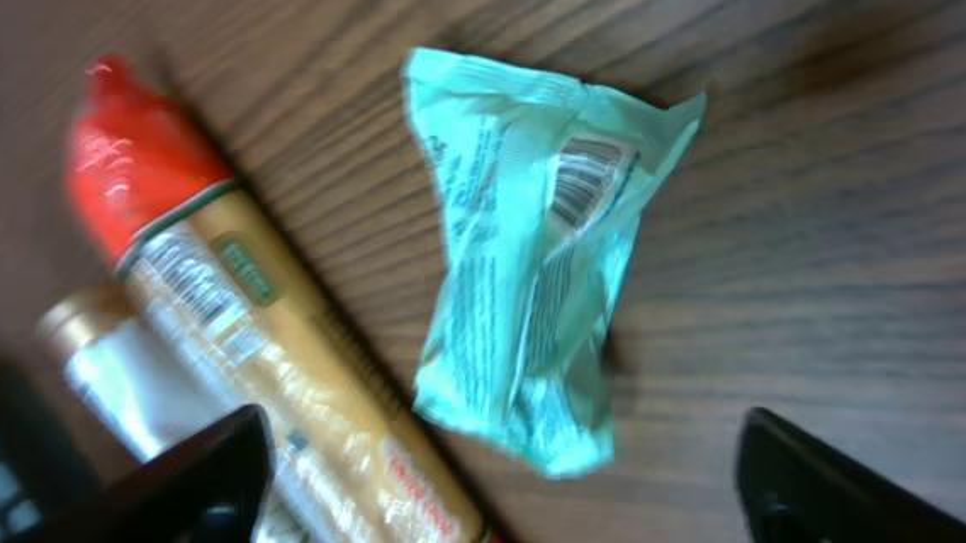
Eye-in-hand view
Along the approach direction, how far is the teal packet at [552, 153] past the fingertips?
approx. 6 cm

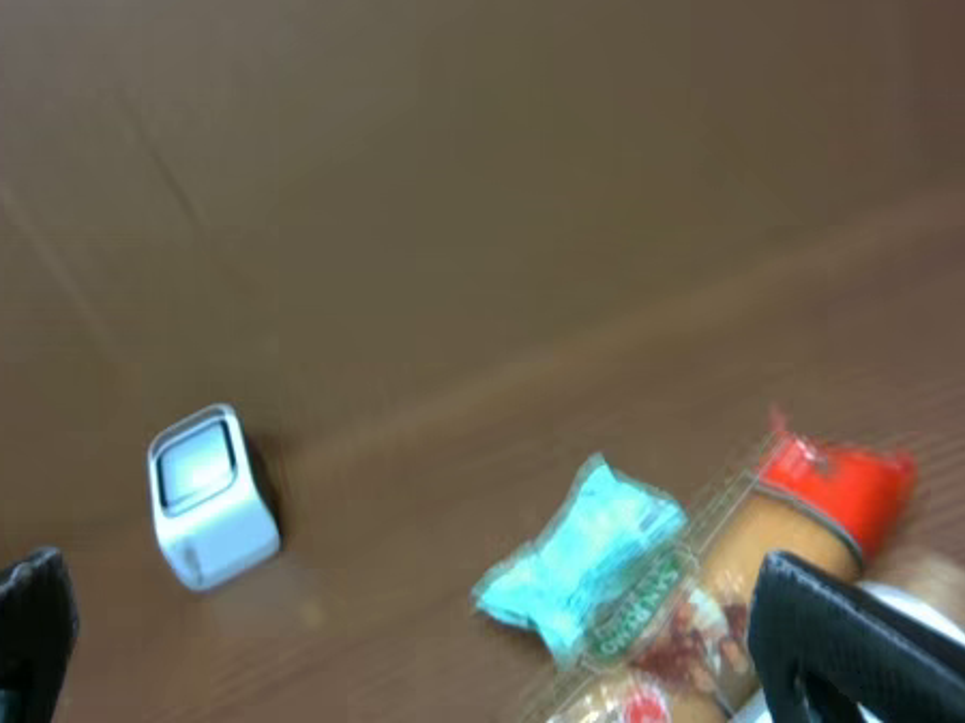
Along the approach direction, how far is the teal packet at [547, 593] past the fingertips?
approx. 22 cm

